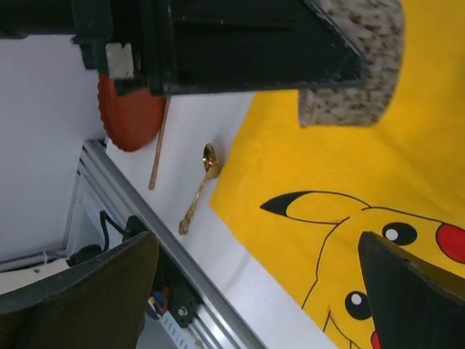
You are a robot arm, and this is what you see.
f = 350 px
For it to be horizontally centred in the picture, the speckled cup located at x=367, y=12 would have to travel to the left.
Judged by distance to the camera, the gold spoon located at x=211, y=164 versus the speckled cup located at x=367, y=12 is farther.
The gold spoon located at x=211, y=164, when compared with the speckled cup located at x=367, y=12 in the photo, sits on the left.
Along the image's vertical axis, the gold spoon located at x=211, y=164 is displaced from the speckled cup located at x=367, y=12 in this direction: down.
